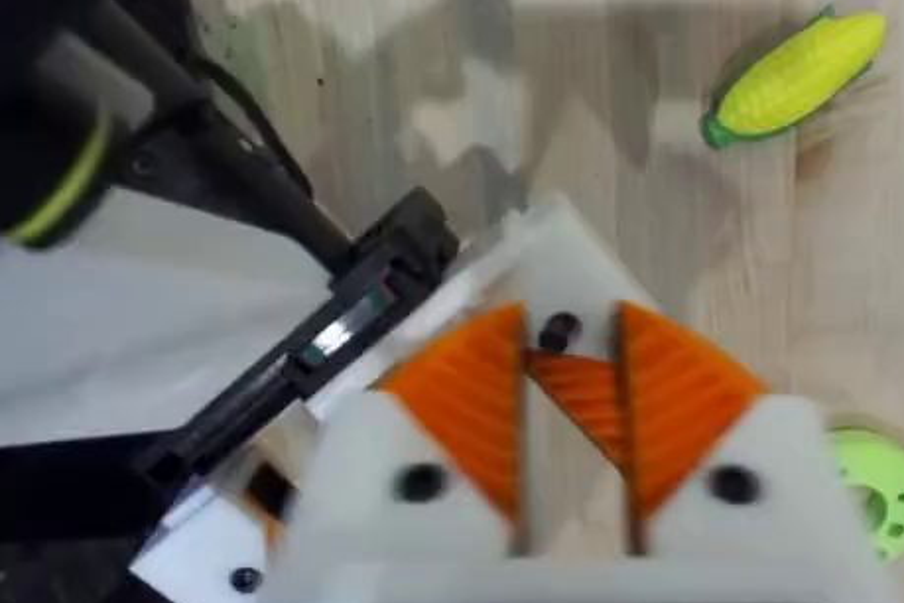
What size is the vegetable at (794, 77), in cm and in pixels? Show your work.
Real span ~ 9.4 cm
Opposite edges: (705, 138), (883, 17)
Span in pixels = sqrt((883 - 705)**2 + (138 - 17)**2) = 215 px
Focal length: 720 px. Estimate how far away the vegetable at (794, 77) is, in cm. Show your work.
Depth = focal length * real span / span in pixels = 720 * 9.4 / 215 = 31.5 cm
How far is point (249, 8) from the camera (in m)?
0.342
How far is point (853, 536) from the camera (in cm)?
11.3
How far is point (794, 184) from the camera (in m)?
0.369
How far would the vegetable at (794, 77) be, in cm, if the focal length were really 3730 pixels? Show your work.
Depth = focal length * real span / span in pixels = 3730 * 9.4 / 215 = 163.1 cm
